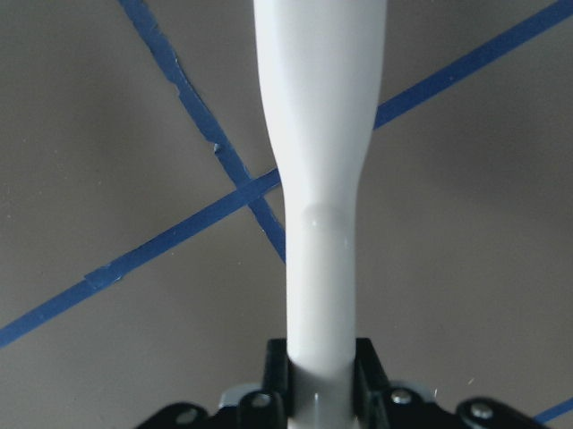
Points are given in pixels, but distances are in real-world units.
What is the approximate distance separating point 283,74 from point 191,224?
0.116 m

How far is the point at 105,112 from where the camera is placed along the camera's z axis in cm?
19.9

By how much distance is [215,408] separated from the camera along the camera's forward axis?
10.26 inches

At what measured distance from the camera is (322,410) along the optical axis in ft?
0.432

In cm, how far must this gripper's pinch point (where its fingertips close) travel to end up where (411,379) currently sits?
13.6

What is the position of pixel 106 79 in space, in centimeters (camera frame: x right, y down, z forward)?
(-8.7, -6.2, 19.4)

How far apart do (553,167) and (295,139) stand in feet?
0.580

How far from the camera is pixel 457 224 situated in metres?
0.237

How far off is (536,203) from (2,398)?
0.336 m

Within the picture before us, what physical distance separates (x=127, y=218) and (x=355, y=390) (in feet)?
0.474

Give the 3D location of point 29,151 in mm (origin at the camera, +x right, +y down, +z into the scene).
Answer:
(-129, -30, 202)

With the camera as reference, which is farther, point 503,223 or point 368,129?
point 503,223

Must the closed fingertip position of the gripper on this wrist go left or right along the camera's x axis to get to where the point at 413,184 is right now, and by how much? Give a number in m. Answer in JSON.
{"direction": "right", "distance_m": 0.056}

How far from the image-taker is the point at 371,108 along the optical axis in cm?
13.5

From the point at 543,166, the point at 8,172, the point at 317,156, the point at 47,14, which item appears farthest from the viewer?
the point at 543,166

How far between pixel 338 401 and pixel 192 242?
12.3 cm

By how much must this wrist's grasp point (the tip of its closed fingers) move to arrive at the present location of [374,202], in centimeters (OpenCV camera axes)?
(3.5, -6.5, 6.8)

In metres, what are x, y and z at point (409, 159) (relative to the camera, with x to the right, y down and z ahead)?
(0.063, -0.028, 0.222)

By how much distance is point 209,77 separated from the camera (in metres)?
0.198

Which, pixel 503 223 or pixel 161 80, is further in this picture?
pixel 503 223

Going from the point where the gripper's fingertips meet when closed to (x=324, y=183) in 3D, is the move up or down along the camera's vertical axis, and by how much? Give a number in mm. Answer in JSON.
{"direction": "up", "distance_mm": 69}

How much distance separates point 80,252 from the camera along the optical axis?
0.221 meters

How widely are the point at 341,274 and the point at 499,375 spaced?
0.678ft

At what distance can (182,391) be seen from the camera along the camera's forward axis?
255 mm

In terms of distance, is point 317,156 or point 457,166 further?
point 457,166

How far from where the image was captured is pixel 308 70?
0.127m

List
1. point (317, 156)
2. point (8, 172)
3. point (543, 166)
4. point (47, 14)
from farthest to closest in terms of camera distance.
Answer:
point (543, 166) → point (8, 172) → point (47, 14) → point (317, 156)
